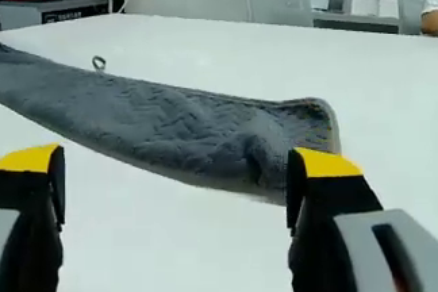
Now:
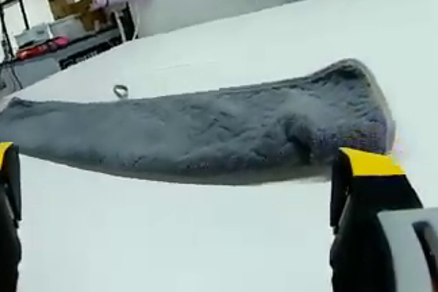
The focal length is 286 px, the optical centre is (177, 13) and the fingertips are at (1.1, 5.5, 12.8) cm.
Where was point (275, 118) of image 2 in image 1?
[237, 132]
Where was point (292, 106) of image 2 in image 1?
[256, 126]
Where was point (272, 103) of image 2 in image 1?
[238, 117]
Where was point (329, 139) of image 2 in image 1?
[280, 167]
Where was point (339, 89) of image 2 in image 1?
[302, 124]
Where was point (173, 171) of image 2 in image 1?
[132, 154]
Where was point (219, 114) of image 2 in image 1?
[187, 113]
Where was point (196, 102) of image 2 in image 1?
[168, 95]
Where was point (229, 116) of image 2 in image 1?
[195, 118]
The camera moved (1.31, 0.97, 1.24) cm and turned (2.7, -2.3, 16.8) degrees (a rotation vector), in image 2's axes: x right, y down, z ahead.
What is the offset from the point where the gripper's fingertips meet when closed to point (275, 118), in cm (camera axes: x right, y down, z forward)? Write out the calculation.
Same point in image 1: (237, 132)
Lens distortion: large, but it has little effect on this depth
Corrected for the turn = (237, 132) rotated by (-2.7, 2.3, -16.8) degrees = (285, 124)
Shift in x = 285 - 275 = 10 px
Pixels from centre = 285 - 177 = 108 px
Depth = (focal length × move right - pixels from centre × move ahead) / shift = (286 × 1.31 - 108 × 1.24) / 10 = (374.66 - 133.92) / 10 = 240.74 / 10 = 24.1 cm
Right of the camera ≈ 9.0 cm
Down from the camera ≈ 9.7 cm
Offset = (right, down, depth) - fingertips = (9.0, 9.7, 24.1) - (1.1, 5.5, 12.8) = (7.9, 4.2, 11.3) cm
Between the fingers? no
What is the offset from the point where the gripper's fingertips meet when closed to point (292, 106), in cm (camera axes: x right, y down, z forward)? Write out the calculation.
Same point in image 1: (256, 126)
Lens distortion: too large to triangulate
Depth by eye ≈ 24.1 cm
Right of the camera ≈ 10.7 cm
Down from the camera ≈ 8.6 cm
Offset = (right, down, depth) - fingertips = (10.7, 8.6, 24.1) - (1.1, 5.5, 12.8) = (9.6, 3.1, 11.3) cm
Between the fingers? no
